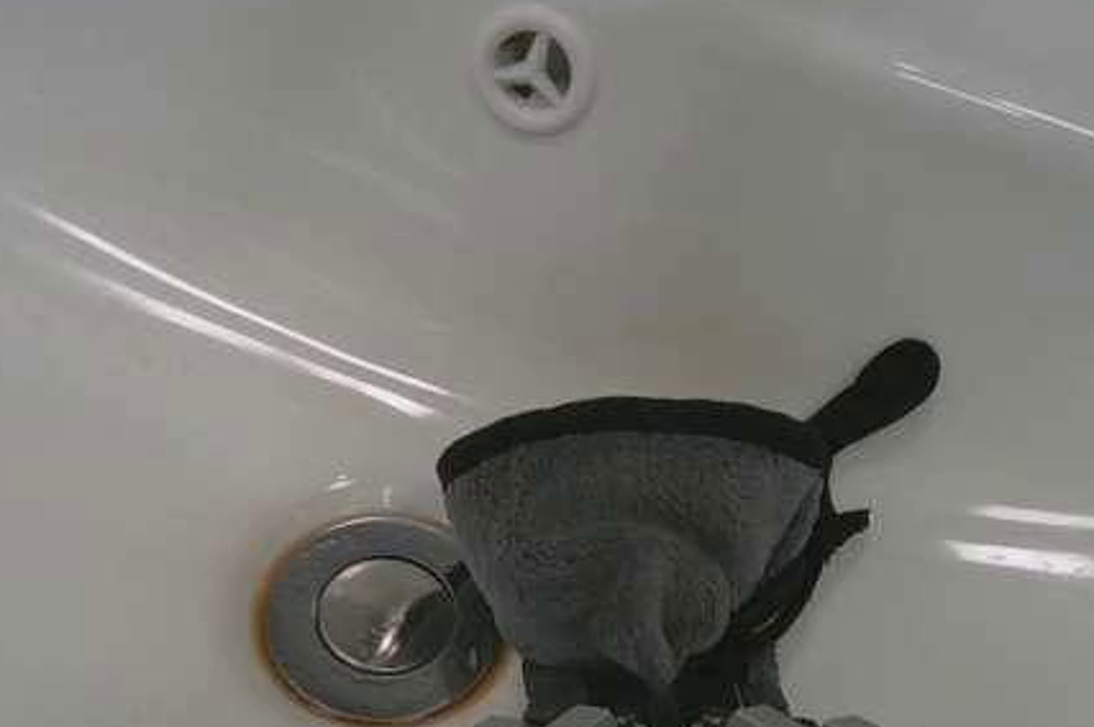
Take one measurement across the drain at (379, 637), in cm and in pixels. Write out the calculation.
True span ~ 5.8 cm
Edge pixels: (327, 528), (418, 717)
Apparent span = sqrt((418 - 327)**2 + (717 - 528)**2) = 210 px
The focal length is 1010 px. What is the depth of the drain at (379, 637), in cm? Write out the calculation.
Distance from the camera = focal length * true span / apparent span = 1010 * 5.8 / 210 = 27.9 cm
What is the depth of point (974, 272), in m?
0.241
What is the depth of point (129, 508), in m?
0.266
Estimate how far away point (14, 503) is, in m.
0.259
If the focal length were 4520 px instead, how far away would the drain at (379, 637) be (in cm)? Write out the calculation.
Distance from the camera = focal length * true span / apparent span = 4520 * 5.8 / 210 = 124.8 cm
